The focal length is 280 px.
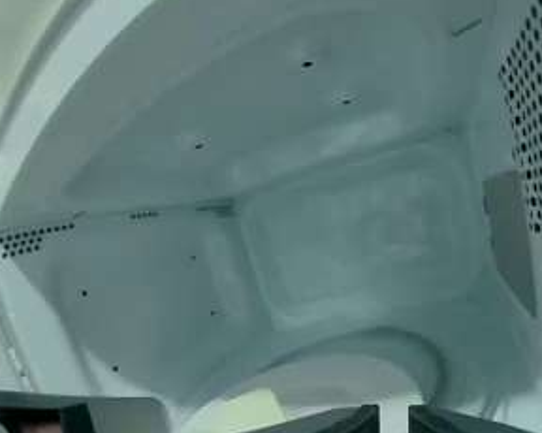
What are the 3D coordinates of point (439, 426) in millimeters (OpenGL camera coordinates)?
(49, -68, -65)

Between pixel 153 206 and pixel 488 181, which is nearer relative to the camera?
pixel 488 181

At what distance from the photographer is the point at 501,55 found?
7.4cm

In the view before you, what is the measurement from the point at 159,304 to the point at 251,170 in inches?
6.21

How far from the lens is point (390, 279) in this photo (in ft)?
0.966

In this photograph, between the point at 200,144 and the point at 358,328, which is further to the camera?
the point at 358,328

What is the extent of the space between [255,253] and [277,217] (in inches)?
2.28

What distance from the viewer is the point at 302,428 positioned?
0.076m

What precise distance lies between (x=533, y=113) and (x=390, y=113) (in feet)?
0.529

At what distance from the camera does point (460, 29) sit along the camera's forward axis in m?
0.084

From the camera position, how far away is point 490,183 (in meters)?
0.143

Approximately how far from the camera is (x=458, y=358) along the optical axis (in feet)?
0.489

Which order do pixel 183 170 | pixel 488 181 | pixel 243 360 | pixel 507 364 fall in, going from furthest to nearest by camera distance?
pixel 243 360, pixel 183 170, pixel 488 181, pixel 507 364

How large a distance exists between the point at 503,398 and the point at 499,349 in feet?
0.167

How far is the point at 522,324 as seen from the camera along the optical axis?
0.339 feet

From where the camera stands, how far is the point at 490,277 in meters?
0.194

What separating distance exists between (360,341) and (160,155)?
223 mm

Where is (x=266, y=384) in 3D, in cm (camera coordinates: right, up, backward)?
(-0.9, -9.8, -15.8)

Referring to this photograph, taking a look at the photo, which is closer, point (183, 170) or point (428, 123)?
point (428, 123)

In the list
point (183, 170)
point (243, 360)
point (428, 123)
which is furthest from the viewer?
point (243, 360)

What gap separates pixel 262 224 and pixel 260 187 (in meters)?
0.056

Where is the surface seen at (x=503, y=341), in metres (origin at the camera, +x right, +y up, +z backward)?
(0.153, -0.085, -0.136)

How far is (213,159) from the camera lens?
25.9 centimetres
